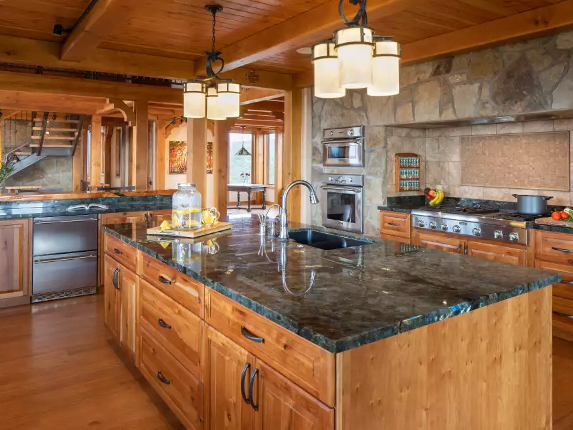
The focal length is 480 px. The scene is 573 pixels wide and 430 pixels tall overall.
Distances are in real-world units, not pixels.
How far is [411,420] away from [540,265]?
9.06 feet

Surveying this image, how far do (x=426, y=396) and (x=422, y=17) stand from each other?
10.2ft

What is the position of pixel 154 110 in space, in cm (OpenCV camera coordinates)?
(-269, -214, 1004)

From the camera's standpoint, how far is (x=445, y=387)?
160 cm

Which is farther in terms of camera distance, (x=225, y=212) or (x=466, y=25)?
(x=225, y=212)

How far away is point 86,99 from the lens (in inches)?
343

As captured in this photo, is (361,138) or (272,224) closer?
(272,224)

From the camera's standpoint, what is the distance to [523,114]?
3844 mm

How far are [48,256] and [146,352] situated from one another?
246 centimetres

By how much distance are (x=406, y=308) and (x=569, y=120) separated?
11.4ft

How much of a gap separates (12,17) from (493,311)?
414 cm

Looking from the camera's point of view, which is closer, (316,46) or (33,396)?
(316,46)

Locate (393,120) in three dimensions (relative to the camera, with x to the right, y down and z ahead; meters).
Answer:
(1.10, -0.96, 4.91)

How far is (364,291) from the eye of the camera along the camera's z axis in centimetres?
173

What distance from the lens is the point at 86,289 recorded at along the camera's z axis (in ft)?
16.4

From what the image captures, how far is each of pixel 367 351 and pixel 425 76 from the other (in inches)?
150

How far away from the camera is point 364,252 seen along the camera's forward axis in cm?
246

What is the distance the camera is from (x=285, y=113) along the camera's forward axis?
633 cm

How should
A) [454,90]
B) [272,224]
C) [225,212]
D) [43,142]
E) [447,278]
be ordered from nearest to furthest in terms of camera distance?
[447,278] < [272,224] < [454,90] < [225,212] < [43,142]

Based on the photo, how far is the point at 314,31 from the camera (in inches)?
139

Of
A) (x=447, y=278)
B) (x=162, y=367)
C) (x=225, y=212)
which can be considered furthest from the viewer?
(x=225, y=212)

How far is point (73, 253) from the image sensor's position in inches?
192

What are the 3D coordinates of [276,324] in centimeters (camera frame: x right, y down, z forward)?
(-3, 35, 153)
